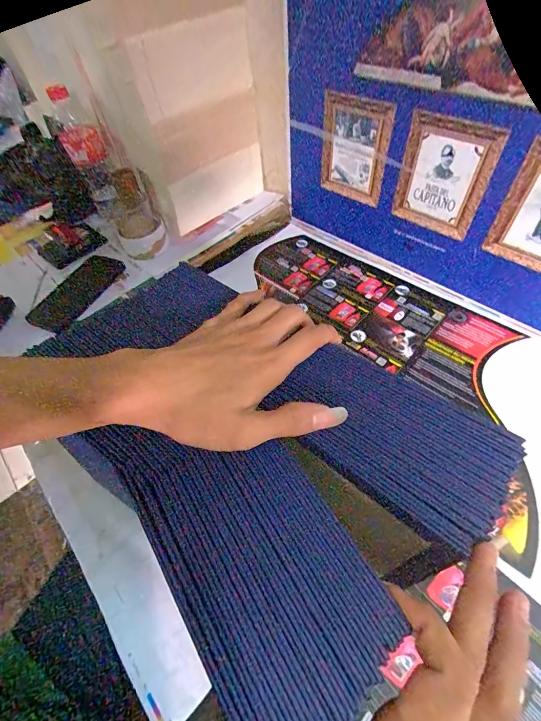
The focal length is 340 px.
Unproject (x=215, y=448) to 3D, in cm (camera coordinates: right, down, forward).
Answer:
(-3.4, 5.5, 21.1)

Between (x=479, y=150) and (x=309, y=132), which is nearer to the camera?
(x=479, y=150)

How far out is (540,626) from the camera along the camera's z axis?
315 millimetres

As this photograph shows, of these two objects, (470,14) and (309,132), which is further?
(309,132)

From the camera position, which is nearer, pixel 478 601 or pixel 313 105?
pixel 478 601

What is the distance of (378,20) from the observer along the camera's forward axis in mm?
441

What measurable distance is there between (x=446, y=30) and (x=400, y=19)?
6.8cm

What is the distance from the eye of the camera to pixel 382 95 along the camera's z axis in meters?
0.490

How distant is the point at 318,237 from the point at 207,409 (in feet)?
1.976

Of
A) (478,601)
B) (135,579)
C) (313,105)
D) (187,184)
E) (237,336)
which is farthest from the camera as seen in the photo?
(187,184)

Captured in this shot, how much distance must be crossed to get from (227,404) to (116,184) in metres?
0.621

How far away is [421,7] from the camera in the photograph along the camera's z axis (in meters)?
0.408

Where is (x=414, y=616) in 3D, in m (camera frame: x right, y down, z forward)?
(0.067, 0.118, 0.157)

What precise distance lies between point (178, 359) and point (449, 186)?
1.611 ft

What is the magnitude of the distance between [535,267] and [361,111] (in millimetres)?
344

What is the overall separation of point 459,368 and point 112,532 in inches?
19.56

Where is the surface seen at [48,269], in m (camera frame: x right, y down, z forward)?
(-0.411, -0.170, 0.631)

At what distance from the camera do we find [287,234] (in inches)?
28.29

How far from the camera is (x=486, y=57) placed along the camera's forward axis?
1.268 ft

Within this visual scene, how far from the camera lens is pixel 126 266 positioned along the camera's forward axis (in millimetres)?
599

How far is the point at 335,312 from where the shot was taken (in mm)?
572

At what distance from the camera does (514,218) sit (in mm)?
453

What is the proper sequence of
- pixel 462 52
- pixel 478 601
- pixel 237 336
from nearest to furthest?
pixel 478 601 < pixel 237 336 < pixel 462 52
